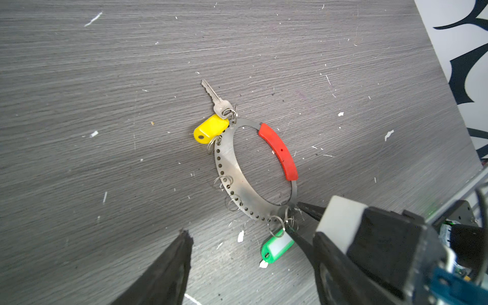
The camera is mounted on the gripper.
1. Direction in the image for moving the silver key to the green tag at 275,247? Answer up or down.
down
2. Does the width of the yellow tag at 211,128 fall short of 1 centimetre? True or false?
false
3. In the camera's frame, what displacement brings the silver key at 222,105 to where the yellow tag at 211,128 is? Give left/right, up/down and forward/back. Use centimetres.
1.0 centimetres to the left; 2.8 centimetres down; 1.8 centimetres back
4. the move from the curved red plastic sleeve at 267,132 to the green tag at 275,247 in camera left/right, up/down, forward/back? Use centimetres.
0.8 centimetres to the right; 12.7 centimetres down; 2.1 centimetres back
